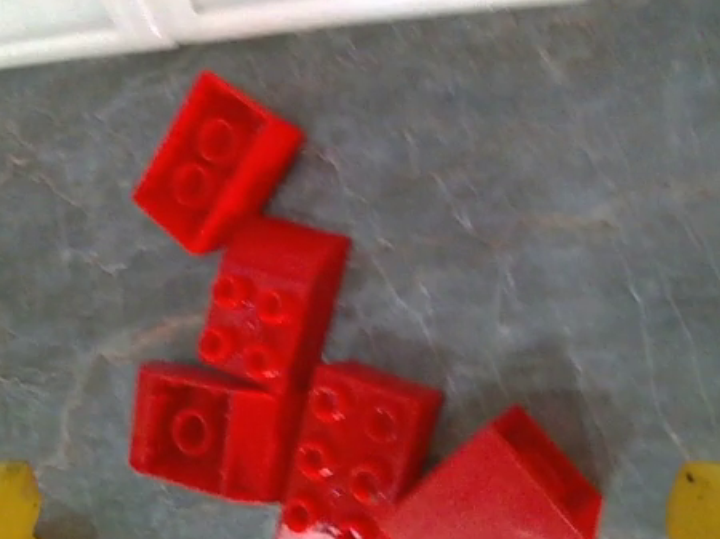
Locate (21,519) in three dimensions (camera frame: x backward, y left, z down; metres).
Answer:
(-0.089, 0.049, 0.036)

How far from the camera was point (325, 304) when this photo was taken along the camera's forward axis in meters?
0.186

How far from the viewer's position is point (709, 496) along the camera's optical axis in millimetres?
85

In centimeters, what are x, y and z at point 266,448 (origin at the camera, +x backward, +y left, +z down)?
(-17.7, 2.6, 5.1)

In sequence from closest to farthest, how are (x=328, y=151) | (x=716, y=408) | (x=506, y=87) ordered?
1. (x=716, y=408)
2. (x=506, y=87)
3. (x=328, y=151)

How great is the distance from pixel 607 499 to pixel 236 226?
128 mm

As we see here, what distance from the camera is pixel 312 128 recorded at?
0.650ft

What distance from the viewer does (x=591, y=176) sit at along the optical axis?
0.532 ft

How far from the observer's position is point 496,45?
17.4 cm

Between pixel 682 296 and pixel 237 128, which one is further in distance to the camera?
pixel 237 128

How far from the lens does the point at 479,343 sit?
0.173 metres

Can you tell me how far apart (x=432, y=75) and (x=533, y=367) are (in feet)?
0.287

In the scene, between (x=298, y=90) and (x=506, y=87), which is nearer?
(x=506, y=87)

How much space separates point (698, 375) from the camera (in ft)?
0.492

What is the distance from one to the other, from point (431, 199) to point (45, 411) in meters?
0.174

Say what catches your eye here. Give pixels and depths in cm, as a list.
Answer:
- red bricks [300, 384]: 18.4 cm

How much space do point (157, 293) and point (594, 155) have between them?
0.493 feet

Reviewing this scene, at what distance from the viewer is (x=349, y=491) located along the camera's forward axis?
0.164 metres
